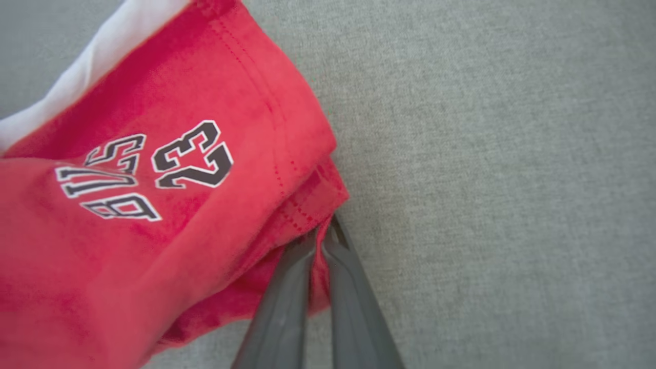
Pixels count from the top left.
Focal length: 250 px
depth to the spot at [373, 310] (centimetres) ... 5.9
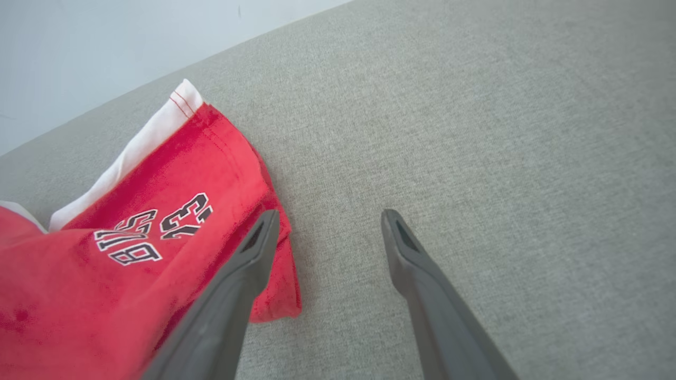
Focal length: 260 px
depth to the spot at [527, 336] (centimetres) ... 9.8
